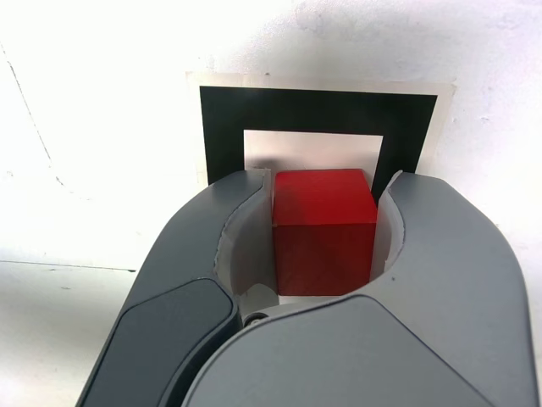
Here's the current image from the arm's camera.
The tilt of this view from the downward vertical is 34°.
